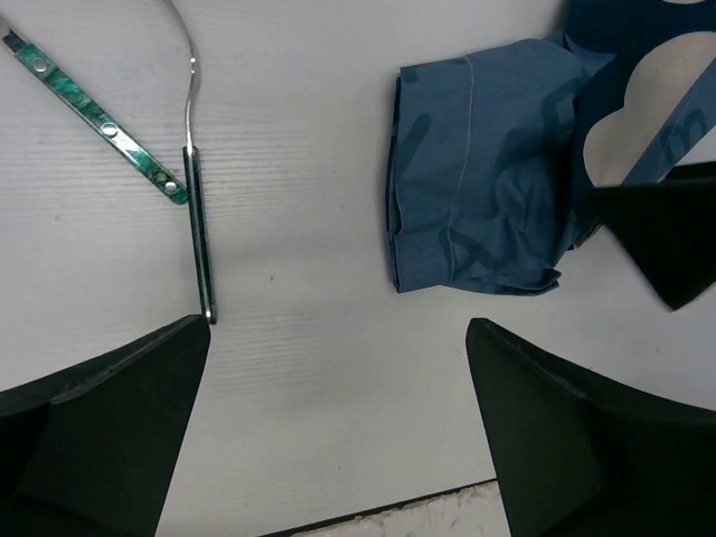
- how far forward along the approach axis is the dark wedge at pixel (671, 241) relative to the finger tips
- 0.066 m
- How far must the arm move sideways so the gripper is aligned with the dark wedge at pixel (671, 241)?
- 0.160 m to the right
